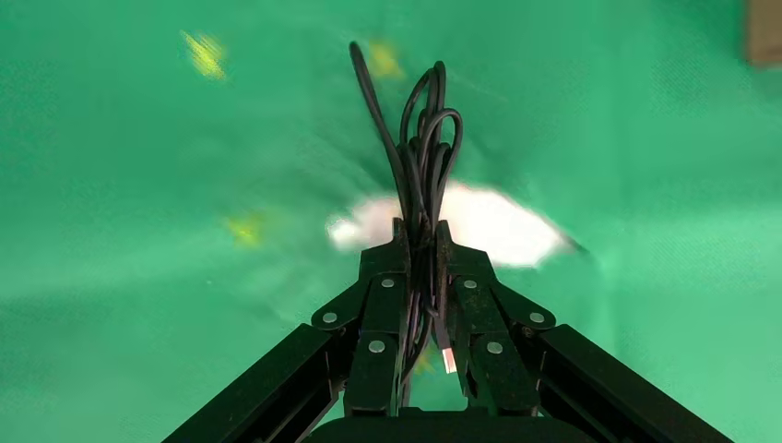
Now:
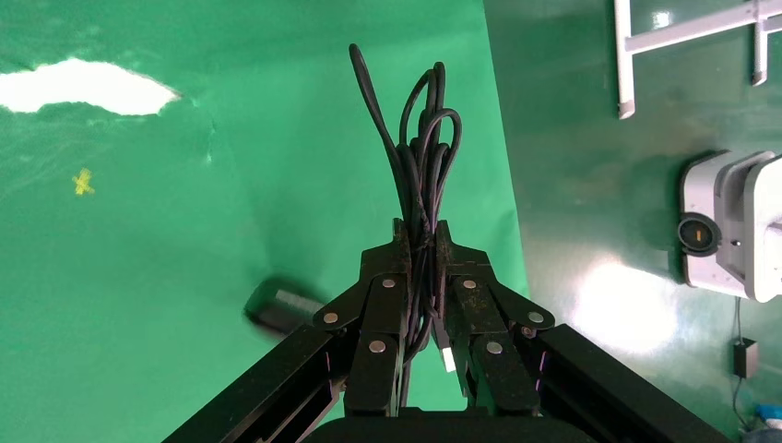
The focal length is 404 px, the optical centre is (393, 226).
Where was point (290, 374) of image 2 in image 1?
on the gripper
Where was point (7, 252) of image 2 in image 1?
hidden
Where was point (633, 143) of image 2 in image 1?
out of view
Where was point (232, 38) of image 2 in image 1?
[595, 167]
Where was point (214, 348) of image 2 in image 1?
out of view
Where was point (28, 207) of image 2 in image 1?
hidden
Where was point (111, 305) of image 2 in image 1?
out of view
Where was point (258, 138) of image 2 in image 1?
[593, 306]
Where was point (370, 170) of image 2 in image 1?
[724, 363]
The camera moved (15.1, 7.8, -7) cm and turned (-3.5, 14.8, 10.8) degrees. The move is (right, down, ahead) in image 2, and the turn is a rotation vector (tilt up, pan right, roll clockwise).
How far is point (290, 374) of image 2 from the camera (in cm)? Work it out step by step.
In image 1: it moves with the camera, so can't triangulate
Estimated depth ≈ 8.2 cm
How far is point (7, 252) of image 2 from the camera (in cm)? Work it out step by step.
In image 1: hidden, so can't triangulate
Estimated depth ≈ 24.6 cm
